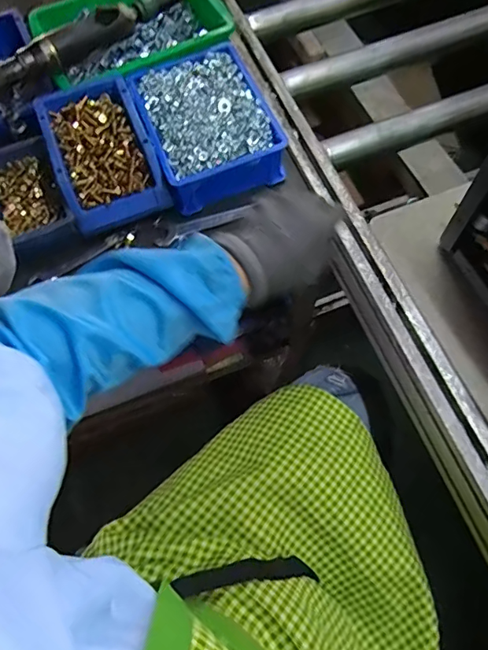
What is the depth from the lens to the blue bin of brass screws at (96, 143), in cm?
58.1
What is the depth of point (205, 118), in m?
0.57
